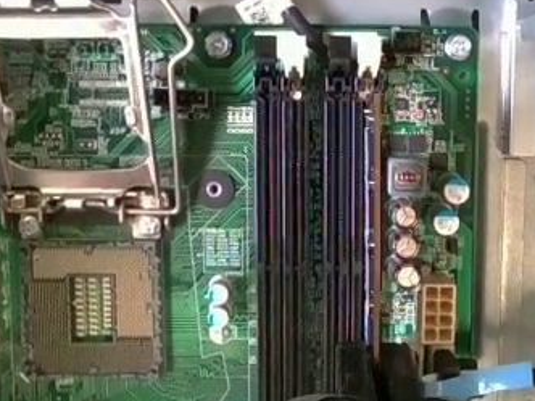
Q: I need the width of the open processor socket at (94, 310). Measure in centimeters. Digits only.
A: 4.1
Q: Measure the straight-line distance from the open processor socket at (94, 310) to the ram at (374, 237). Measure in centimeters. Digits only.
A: 8.9
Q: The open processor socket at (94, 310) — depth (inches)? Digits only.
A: 7.7
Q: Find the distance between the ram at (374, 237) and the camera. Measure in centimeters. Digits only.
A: 18.8
